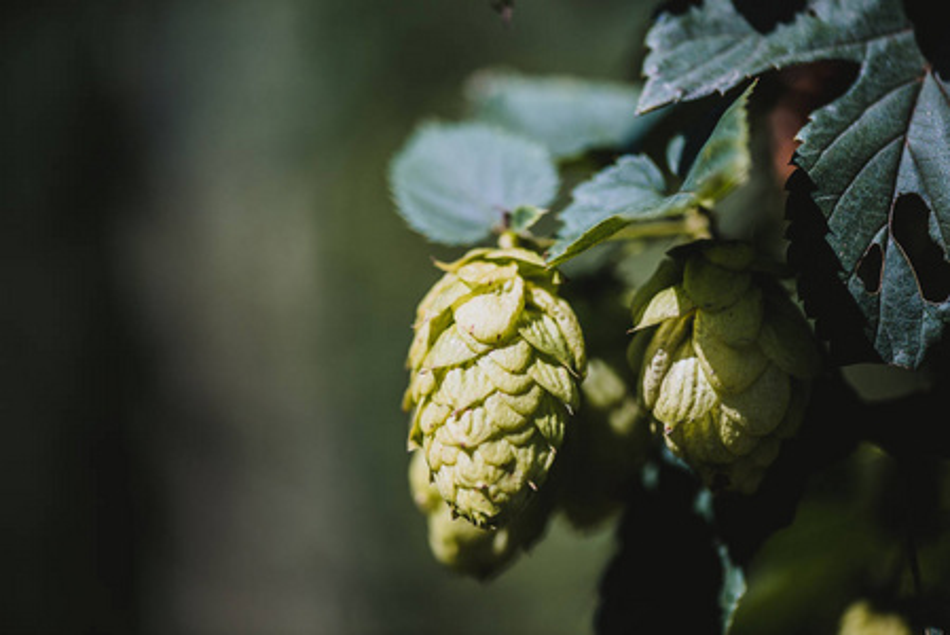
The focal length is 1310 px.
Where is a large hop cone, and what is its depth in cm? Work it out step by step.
Position in the image: (494, 379)
Endpoints: (481, 523), (504, 250)
Size in pixels = √((504 - 481)² + (523 - 250)²) = 274 px
Real size ≈ 4.4 cm
Distance from the camera = focal length · real size / size in pixels = 1310 · 4.4 / 274 = 21.0 cm
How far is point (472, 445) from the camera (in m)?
0.208
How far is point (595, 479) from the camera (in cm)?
24.4
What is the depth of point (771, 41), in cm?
22.1
